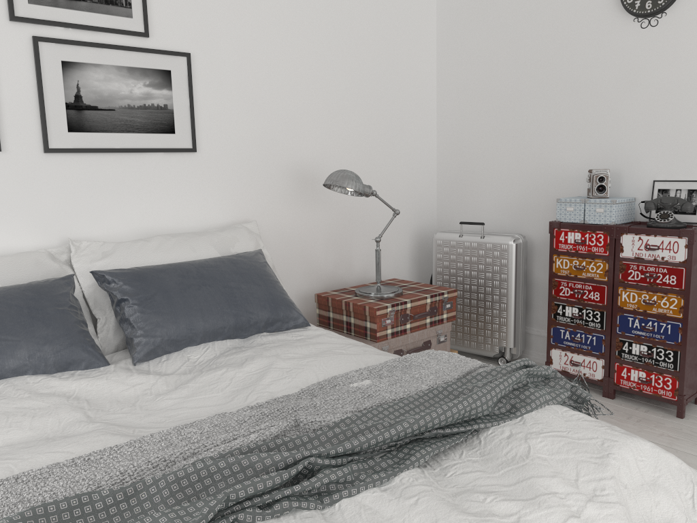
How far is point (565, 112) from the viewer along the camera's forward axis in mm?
3534

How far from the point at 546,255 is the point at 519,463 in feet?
7.96

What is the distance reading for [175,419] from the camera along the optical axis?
1.89 metres

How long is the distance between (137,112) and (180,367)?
131cm

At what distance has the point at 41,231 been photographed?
8.71 ft

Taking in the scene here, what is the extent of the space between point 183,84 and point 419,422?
2.18m

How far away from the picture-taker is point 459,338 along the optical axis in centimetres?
395

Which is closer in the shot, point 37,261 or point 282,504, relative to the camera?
point 282,504

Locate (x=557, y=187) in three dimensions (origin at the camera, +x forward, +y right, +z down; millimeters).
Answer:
(3631, 1259, -444)

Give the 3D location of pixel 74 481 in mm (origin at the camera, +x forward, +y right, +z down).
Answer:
(1384, -628, 503)

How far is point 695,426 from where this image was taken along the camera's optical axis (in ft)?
9.46

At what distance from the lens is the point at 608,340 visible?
10.5 feet

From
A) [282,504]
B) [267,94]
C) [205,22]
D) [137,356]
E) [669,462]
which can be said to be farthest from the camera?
[267,94]

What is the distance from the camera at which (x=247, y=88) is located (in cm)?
325

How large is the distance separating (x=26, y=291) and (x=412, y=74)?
281cm

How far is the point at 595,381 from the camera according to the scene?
10.8 feet

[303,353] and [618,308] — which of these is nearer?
[303,353]

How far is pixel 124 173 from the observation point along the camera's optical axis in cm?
287

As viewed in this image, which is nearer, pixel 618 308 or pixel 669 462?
pixel 669 462

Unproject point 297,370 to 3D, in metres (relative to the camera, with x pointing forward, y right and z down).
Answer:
(2.11, -0.18, 0.38)

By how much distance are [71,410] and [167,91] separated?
1.69 meters

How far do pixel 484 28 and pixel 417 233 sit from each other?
4.63ft

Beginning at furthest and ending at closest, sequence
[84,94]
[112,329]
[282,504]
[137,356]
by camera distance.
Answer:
[84,94] → [112,329] → [137,356] → [282,504]
